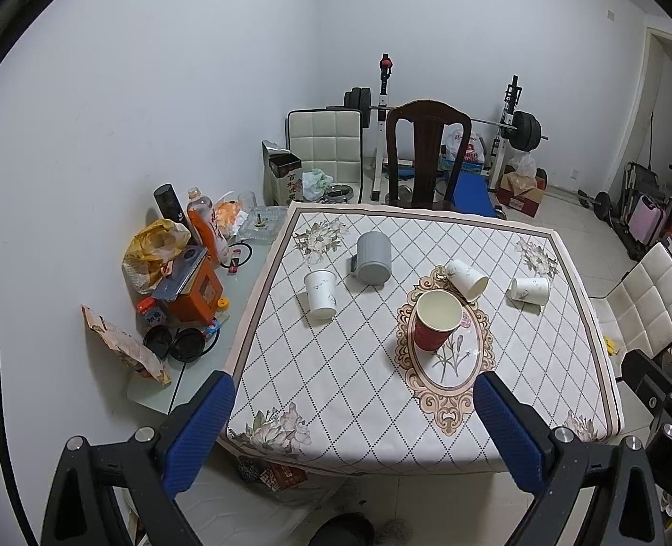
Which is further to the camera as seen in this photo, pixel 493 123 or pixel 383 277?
pixel 493 123

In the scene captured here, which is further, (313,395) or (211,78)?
(211,78)

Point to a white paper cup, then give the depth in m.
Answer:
(320, 295), 0.601 m

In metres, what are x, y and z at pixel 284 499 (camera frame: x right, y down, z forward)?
(-0.148, 0.597, 0.588)

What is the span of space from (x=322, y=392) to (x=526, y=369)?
0.434 metres

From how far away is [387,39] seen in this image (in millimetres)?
1666

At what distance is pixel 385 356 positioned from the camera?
1.832ft

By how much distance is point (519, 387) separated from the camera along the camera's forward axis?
475 mm

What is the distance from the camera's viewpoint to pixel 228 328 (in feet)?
2.066

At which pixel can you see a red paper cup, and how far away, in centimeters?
[435, 322], 48.1 centimeters

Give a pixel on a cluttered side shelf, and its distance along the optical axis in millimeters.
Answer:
(179, 298), 555 millimeters

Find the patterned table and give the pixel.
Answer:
(360, 392)

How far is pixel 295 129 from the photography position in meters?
1.451

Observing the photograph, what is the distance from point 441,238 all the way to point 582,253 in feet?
6.390

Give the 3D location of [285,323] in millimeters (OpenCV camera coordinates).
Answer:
(-111, 111, 626)

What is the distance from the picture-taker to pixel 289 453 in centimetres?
44.9

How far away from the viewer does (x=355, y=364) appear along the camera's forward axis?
55.1 cm

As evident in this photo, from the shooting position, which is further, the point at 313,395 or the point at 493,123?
the point at 493,123

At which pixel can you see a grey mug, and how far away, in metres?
(374, 262), 0.629 metres

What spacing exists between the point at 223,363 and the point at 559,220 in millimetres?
2768

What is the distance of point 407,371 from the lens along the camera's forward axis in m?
0.530

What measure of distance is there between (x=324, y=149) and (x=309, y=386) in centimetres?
132.5
